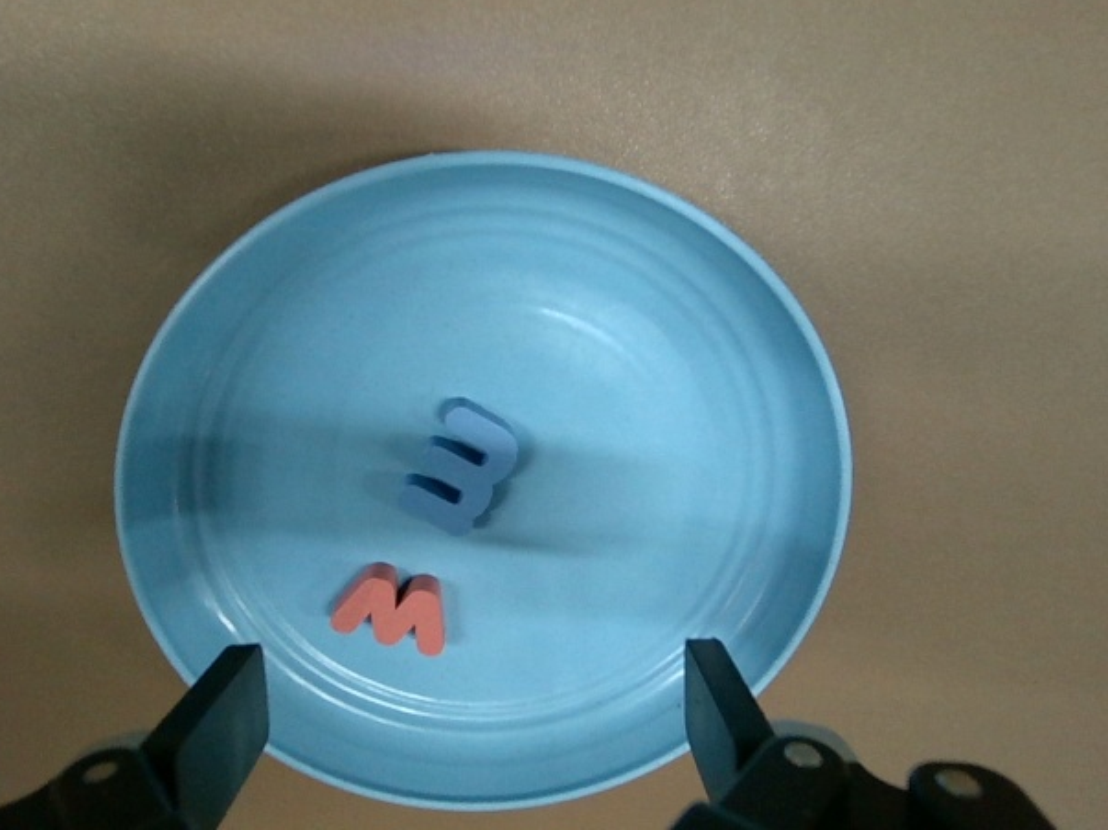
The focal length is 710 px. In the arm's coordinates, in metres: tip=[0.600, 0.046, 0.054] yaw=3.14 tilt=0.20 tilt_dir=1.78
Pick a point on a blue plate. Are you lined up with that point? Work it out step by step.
Blue plate: pixel (741, 388)
Spot straight below the gripper: (478, 534)
Error right in the picture ≈ 0.076 m
Error up in the picture ≈ 0.045 m
Picture right, in the arm's axes = (cos(yaw), sin(yaw)) = (cos(3.14), sin(3.14)) = (-1.000, 0.002)
Picture up, in the arm's axes = (-sin(yaw), cos(yaw)) = (-0.002, -1.000)
Move = error right × picture right + error up × picture up = 0.076 × (-1.000, 0.002) + 0.045 × (-0.002, -1.000) = (-0.076, -0.045) m
Target = tip + move = (0.600, 0.046) + (-0.076, -0.045) = (0.524, 0.001) m
Length of the move = √((-0.076)² + (-0.045)²) = 0.088 m
Lined up (within 0.02 m)? 0.088 ≥ 0.02, so no
